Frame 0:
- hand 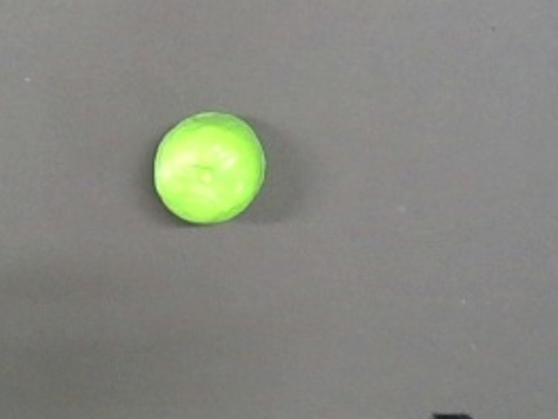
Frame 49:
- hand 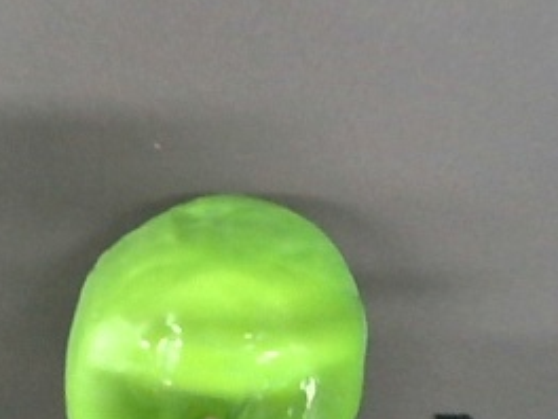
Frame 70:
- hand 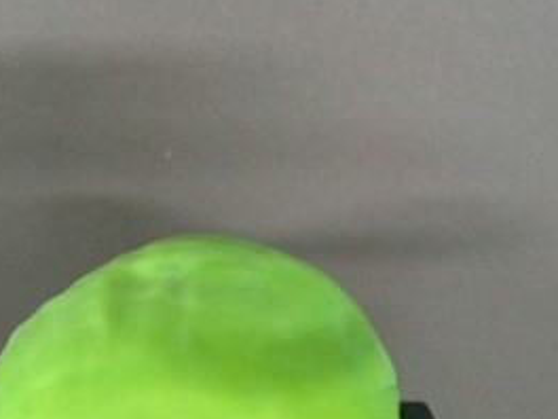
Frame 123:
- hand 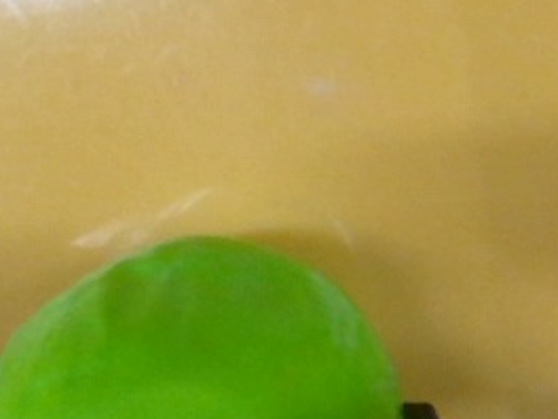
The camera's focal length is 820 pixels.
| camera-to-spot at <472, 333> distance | 0.175 m |
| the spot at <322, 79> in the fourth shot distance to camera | 0.167 m |
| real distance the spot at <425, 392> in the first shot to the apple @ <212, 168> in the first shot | 0.260 m |
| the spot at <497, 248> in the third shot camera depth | 0.233 m |
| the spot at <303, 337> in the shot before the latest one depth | 0.134 m |
